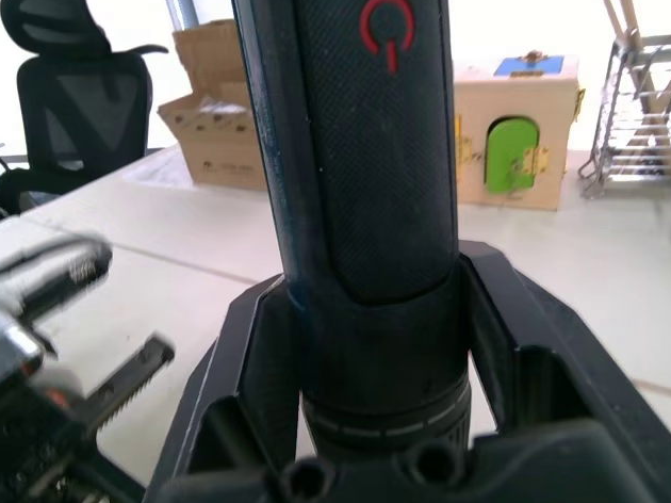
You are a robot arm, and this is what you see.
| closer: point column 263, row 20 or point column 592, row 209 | point column 263, row 20 |
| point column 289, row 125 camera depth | 6.7 centimeters |
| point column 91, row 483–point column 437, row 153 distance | 17.5 centimeters |
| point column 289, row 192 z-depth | 7.2 centimeters |
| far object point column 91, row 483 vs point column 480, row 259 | point column 91, row 483 |
